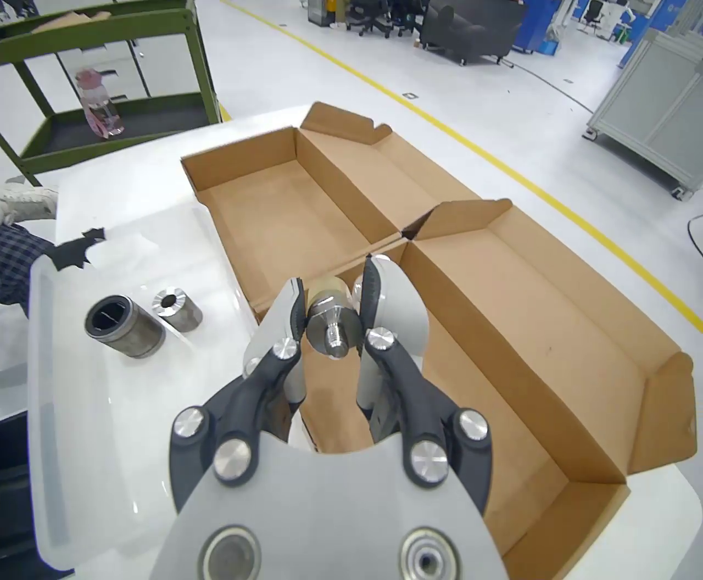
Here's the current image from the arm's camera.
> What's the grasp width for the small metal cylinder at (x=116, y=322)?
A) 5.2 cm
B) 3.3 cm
A
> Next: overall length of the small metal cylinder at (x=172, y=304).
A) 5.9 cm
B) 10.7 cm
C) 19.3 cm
A
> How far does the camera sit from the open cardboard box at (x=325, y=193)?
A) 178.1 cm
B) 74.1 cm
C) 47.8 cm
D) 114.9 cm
C
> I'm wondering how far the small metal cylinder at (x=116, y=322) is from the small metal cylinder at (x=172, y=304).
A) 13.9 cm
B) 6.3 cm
B
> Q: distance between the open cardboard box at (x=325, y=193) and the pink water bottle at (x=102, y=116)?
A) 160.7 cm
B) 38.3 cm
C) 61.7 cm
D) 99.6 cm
D
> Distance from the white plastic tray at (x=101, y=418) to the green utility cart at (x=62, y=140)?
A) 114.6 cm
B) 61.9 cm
A
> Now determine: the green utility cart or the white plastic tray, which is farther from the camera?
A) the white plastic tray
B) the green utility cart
B
